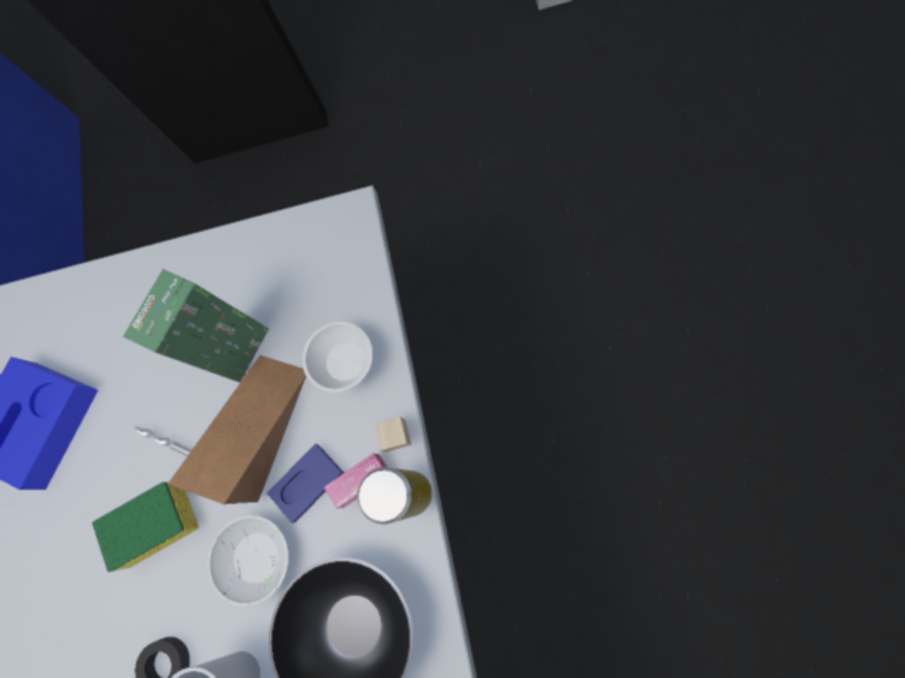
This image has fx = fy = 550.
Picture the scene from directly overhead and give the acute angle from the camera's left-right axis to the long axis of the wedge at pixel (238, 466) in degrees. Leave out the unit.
72
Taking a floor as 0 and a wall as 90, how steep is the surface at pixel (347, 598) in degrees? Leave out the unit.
4
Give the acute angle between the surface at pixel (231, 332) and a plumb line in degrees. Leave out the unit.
0
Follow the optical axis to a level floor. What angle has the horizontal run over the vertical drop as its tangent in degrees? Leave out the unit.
16
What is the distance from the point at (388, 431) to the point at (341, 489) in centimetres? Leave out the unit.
8.4
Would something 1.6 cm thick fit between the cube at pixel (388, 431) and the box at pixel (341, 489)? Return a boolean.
False
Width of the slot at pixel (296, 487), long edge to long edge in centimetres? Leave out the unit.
2.5
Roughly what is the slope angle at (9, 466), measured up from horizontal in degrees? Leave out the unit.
0
